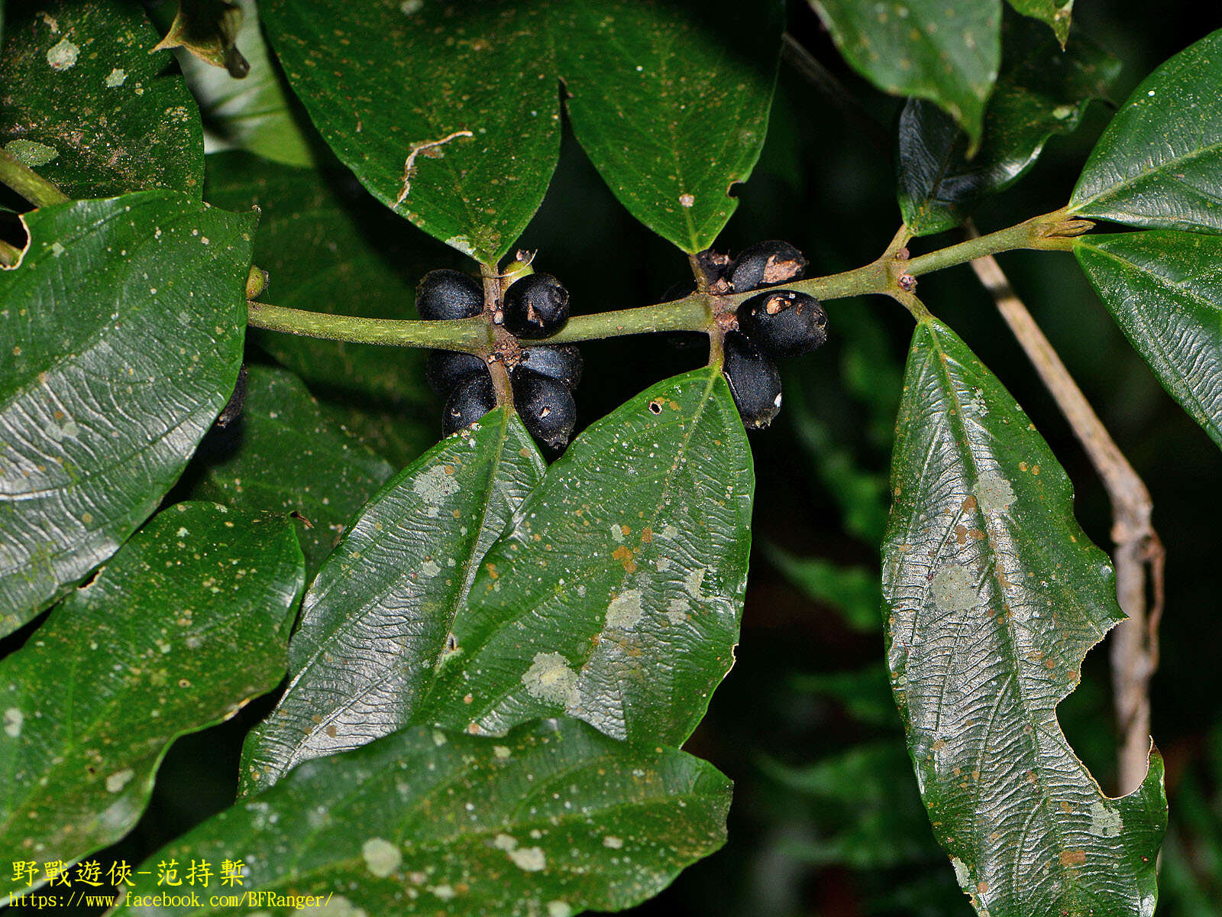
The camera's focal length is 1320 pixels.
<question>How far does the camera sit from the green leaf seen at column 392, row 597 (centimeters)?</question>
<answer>roughly 15.5 cm</answer>
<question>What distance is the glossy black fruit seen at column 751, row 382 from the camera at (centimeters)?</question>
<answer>roughly 16.2 cm</answer>
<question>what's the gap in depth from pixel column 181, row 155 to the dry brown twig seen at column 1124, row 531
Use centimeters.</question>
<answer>roughly 3.1 cm</answer>
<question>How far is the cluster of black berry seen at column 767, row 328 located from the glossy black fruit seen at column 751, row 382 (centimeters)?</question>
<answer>roughly 0.8 cm</answer>
